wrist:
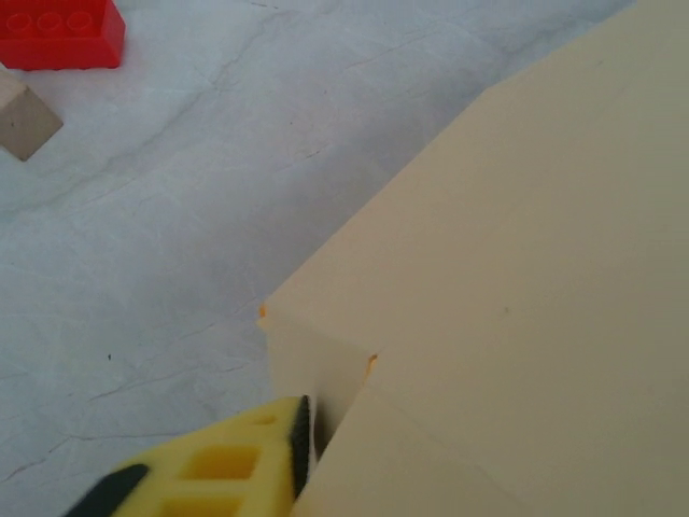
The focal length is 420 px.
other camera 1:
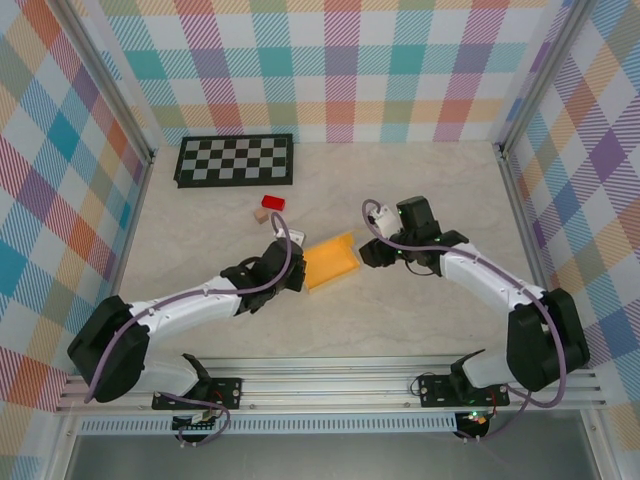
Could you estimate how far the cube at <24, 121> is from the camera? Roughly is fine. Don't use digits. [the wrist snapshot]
two hundred eleven millimetres
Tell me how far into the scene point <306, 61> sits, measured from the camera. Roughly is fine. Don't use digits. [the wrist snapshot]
two hundred forty-eight millimetres
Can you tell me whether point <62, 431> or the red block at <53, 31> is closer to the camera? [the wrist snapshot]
point <62, 431>
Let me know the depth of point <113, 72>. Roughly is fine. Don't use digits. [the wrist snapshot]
two hundred forty-four millimetres
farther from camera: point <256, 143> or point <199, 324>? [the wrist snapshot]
point <256, 143>
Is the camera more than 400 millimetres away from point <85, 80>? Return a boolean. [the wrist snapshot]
false
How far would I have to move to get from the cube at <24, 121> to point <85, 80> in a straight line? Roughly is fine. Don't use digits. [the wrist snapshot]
forty-seven millimetres
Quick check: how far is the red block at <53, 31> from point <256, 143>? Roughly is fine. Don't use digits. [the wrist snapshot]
one hundred twenty-five millimetres
